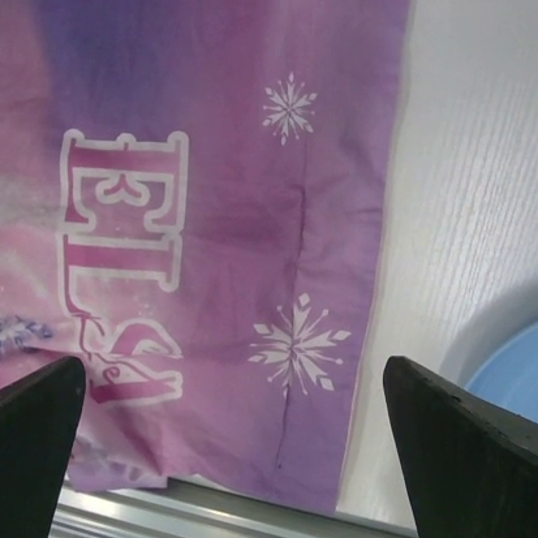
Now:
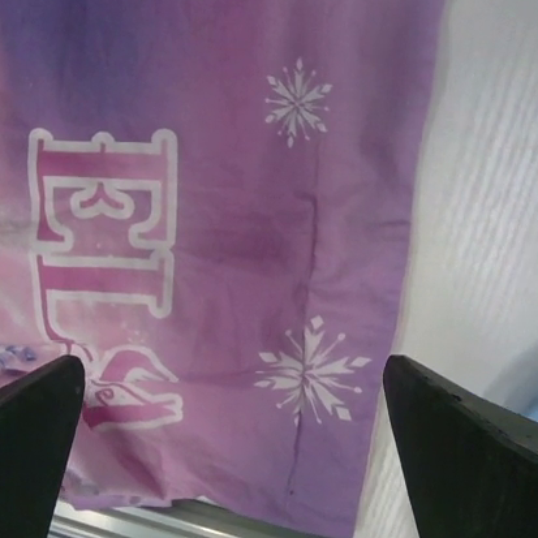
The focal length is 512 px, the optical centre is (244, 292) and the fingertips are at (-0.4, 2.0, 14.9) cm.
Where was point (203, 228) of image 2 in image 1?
[208, 215]
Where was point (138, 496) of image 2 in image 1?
[139, 469]
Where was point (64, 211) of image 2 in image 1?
[89, 197]
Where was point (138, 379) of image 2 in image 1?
[146, 351]
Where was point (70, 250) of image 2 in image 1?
[93, 231]
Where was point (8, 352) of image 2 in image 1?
[27, 330]
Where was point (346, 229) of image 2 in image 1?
[329, 214]
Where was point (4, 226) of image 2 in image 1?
[36, 209]
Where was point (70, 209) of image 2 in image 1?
[95, 195]
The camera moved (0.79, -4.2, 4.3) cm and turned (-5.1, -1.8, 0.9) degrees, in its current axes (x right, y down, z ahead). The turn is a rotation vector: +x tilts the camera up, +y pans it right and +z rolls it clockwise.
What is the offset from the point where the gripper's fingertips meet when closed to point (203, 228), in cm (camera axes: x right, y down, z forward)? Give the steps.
Same point in image 1: (208, 215)
Lens distortion: small
Without the rotation = (208, 215) rotated by (5.1, 1.8, -0.9) degrees = (222, 168)
Shift in y = 168 − 228 = -60 px
Pixels from centre = 168 − 292 = -124 px
Depth = (focal length × move down − pixels from centre × move ahead) / shift = (512 × (-4.2) − (-124) × 4.3) / (-60) = (-2150.4 − (-533.2)) / (-60) = -1617.2 / (-60) = 27.0 cm
Right of the camera = (x − centre x) × depth / focal length = (203 − 244) × 27.0 / 512 = -2.2 cm
Down from the camera = (y − centre y) × depth / focal length = (228 − 292) × 27.0 / 512 = -3.4 cm
Offset = (right, down, depth) − fingertips = (-2.2, -3.4, 27.0) − (-0.4, 2.0, 14.9) = (-1.8, -5.4, 12.1) cm
Between the fingers? no
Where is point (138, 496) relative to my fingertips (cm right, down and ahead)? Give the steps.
Same point in image 1: (139, 469)
Lens distortion: small
Without the rotation = (139, 469) rotated by (5.1, 1.8, -0.9) degrees = (161, 420)
Shift in y = 420 − 496 = -76 px
Pixels from centre = 420 − 292 = 128 px
Depth = (focal length × move down − pixels from centre × move ahead) / shift = (512 × (-4.2) − 128 × 4.3) / (-76) = (-2150.4 − 550.4) / (-76) = -2700.8 / (-76) = 35.5 cm
Right of the camera ≈ -7.4 cm
Down from the camera ≈ 14.3 cm
Offset = (right, down, depth) − fingertips = (-7.4, 14.3, 35.5) − (-0.4, 2.0, 14.9) = (-7.0, 12.3, 20.6) cm
Between the fingers? no
